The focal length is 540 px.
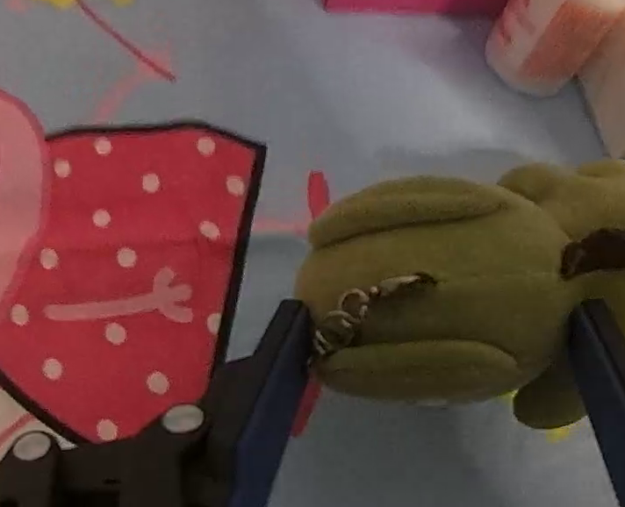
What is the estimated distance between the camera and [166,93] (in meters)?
0.191

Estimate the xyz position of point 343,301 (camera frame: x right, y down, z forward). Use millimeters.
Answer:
(6, 9, 107)

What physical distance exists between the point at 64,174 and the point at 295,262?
3.36 inches

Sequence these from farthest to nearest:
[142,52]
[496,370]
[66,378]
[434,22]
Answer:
[434,22] > [142,52] > [66,378] > [496,370]

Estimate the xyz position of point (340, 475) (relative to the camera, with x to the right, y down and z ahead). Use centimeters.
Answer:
(0.5, 6.4, 14.8)

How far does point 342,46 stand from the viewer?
0.706 ft

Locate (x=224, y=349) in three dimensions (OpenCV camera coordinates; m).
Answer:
(-0.027, 0.029, 0.159)

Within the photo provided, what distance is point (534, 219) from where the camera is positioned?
10.5cm

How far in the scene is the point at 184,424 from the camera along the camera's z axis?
0.268 ft

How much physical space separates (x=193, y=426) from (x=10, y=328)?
0.331 ft

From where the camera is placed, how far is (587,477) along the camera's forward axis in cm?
15.4

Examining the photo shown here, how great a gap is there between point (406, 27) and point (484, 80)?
0.141 feet

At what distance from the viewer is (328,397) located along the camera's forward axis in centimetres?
15.8

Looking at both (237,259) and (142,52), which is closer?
(237,259)

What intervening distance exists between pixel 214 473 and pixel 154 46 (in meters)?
0.174

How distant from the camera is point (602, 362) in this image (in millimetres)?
83

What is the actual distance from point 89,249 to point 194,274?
0.036 metres

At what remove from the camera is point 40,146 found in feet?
0.571

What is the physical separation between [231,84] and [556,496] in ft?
0.608

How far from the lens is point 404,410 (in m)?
0.159

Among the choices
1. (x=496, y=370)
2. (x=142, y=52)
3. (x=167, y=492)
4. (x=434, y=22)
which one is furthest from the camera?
(x=434, y=22)

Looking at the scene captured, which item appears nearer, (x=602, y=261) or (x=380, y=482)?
(x=602, y=261)
